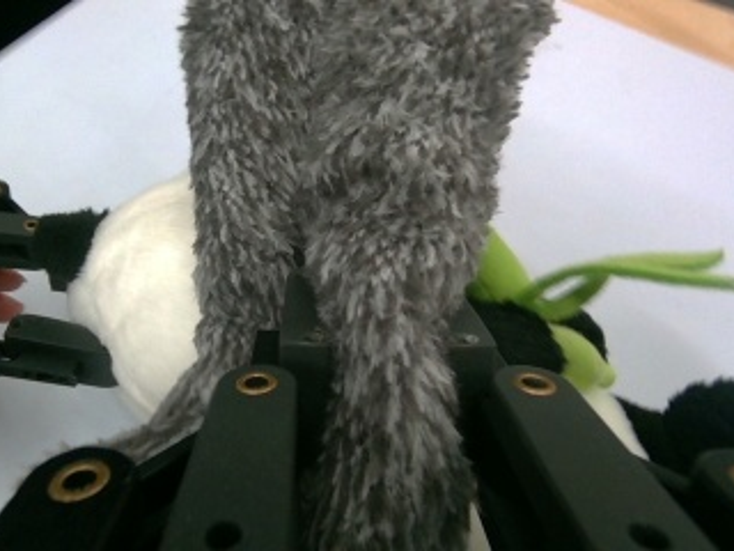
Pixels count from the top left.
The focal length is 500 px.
Q: Estimate, in the real 3D scene, the distance from the surface at (478, 402) to the surface at (569, 239). Give it in inches. Leave out the unit.
A: 8.0
Q: The surface at (267, 214) or the surface at (592, 177), farther from camera?
A: surface at (592, 177)
Q: In this picture, how far from the camera is the surface at (569, 239)? Give it in inches. Leave out the unit.
A: 10.2
Q: How far off is the surface at (5, 102) from whoever took this picture? Give it in inches. Leave out the unit.
A: 13.9
Q: Which would the camera see as farther away: the surface at (478, 402) or the surface at (42, 70)?
A: surface at (42, 70)
Q: Along the viewing direction, how far away is the surface at (345, 311)? Give it in inches. Leave out the unit.
A: 3.1
